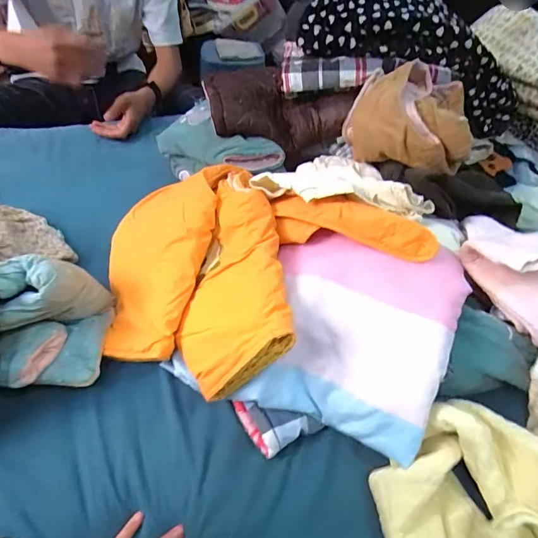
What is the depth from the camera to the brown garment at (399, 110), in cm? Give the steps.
Opposite edges: (341, 130), (471, 131)
Actual size across the line of sight ≈ 20.9 cm
Size in the image = √((471 − 341)² + (131 − 130)²) = 130 px
Focal length ≈ 400 px
Depth = focal length × actual size ÷ size in the image = 400 × 20.9 ÷ 130 = 64.3 cm
